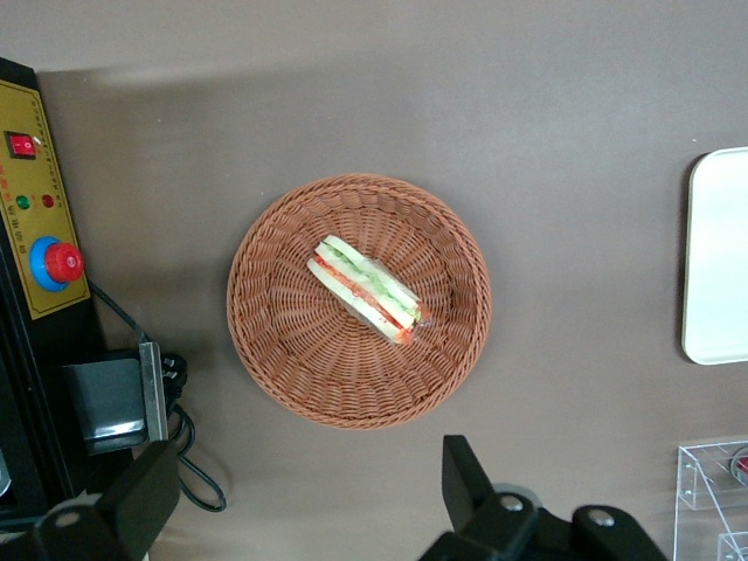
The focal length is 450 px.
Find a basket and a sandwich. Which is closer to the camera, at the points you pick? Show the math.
Basket: at (318, 361), depth ≈ 56.1 cm
Sandwich: at (357, 279), depth ≈ 47.2 cm
Compare the depths: 47.2 < 56.1
Closer: sandwich
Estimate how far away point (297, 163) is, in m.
0.521
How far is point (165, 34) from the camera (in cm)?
49.1
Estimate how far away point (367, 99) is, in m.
0.508
